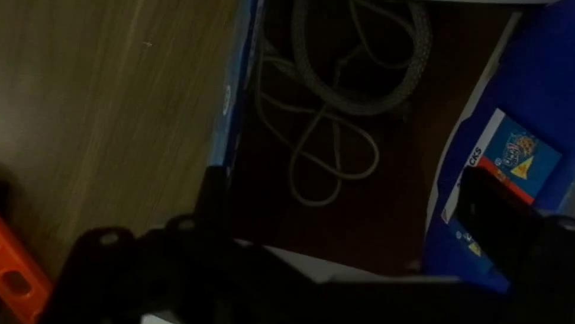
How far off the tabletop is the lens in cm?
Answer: 40.2 centimetres
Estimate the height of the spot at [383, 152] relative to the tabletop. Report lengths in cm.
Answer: 1.6 centimetres
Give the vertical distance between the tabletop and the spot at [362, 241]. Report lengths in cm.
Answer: 2.7 centimetres
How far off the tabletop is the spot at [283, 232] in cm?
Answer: 2.1 centimetres
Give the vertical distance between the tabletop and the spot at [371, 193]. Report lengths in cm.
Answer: 1.9 centimetres
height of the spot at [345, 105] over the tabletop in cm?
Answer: 1.7 centimetres
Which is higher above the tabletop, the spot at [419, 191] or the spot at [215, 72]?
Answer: the spot at [419, 191]
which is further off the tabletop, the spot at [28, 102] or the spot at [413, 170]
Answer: the spot at [413, 170]
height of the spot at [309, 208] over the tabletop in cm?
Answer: 1.7 centimetres
